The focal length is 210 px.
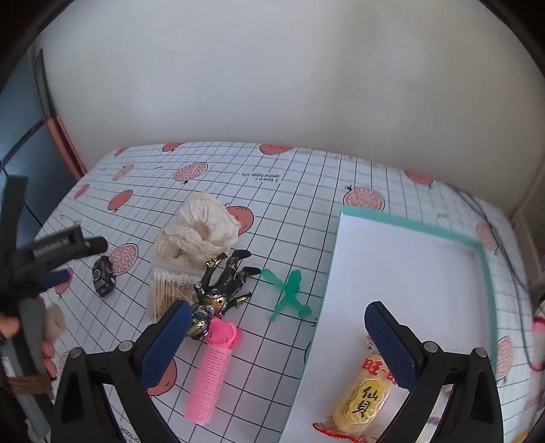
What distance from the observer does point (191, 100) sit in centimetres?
41.6

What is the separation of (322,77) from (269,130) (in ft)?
0.565

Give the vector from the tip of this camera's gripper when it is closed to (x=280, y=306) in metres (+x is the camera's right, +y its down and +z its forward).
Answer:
(0.005, 0.031, 0.071)

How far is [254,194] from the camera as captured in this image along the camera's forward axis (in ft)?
1.014

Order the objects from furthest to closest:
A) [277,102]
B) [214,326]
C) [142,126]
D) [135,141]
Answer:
[135,141], [142,126], [277,102], [214,326]

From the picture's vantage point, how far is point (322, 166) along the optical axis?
339 mm

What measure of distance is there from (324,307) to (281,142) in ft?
1.243

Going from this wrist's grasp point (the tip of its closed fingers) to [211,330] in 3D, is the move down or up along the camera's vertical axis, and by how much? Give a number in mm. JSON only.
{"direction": "down", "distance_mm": 42}

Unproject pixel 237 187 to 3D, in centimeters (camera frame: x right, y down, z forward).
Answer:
(-6.0, -8.2, 32.3)

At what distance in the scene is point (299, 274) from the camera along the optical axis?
0.210 meters

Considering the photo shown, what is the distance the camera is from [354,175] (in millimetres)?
318

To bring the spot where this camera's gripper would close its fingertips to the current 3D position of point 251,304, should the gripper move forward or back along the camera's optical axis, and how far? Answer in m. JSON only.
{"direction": "forward", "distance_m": 0.078}

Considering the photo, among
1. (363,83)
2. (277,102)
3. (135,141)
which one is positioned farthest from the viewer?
(135,141)

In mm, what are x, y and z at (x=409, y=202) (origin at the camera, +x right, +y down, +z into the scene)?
(210, -56, 274)

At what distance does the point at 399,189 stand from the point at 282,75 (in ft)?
0.999

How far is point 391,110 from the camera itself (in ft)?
0.961

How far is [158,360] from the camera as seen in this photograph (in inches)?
2.50

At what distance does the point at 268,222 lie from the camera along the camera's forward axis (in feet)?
0.893

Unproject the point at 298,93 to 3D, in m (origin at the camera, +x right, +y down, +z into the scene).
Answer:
(0.047, -0.286, 0.339)

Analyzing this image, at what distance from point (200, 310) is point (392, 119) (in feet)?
1.414

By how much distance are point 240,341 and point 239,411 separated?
71 millimetres

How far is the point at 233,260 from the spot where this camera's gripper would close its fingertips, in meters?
0.085

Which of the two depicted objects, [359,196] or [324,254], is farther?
[359,196]

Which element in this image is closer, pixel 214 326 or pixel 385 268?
pixel 214 326

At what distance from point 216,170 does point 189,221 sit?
0.172 m

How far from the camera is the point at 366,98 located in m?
0.297

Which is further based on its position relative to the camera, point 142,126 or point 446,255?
point 142,126
